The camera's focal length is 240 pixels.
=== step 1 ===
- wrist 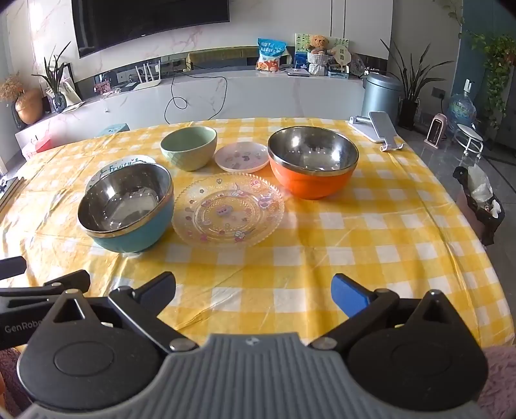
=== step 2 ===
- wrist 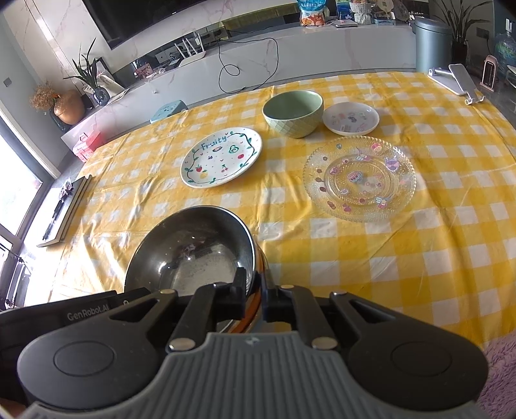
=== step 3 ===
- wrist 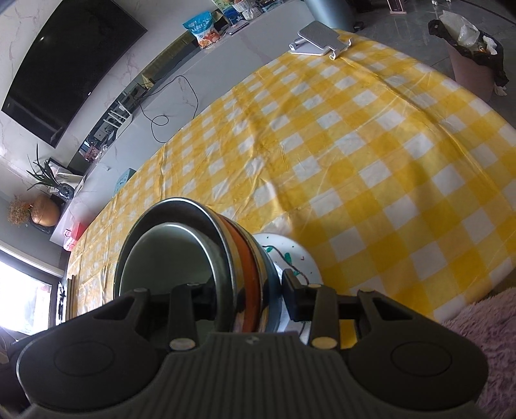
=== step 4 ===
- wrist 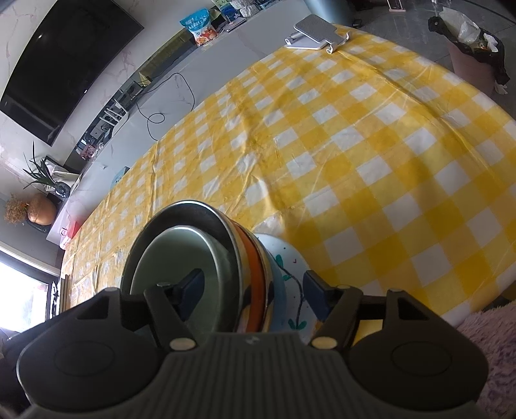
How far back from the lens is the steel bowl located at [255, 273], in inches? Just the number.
4.6
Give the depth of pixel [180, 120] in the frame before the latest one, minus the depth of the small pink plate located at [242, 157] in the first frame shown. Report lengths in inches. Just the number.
43.2
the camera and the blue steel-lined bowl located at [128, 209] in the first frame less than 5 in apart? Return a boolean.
false
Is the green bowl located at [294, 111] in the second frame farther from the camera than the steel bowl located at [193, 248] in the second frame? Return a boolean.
true
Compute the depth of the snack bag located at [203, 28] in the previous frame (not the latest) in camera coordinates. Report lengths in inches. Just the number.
48.2
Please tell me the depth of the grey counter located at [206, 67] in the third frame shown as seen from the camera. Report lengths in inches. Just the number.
51.1
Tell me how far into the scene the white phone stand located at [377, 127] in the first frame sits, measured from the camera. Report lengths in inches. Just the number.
17.7
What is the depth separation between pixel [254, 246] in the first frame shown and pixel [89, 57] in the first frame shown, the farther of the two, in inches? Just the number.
39.9
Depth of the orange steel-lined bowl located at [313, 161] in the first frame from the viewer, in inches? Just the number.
13.7
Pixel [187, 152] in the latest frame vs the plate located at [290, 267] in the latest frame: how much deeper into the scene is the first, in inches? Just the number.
9.3
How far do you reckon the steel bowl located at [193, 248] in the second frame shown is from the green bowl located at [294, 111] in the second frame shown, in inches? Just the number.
11.9
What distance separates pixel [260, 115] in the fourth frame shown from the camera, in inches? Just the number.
14.5
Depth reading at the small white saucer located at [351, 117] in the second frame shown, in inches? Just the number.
14.5
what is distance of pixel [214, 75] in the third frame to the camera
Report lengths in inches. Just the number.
53.1
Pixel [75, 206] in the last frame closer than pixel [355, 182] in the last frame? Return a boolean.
false
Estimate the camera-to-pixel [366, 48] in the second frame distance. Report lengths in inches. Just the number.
44.7
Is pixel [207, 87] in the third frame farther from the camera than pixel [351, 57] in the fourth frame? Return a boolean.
true
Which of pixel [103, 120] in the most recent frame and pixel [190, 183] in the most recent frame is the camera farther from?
pixel [103, 120] in the most recent frame
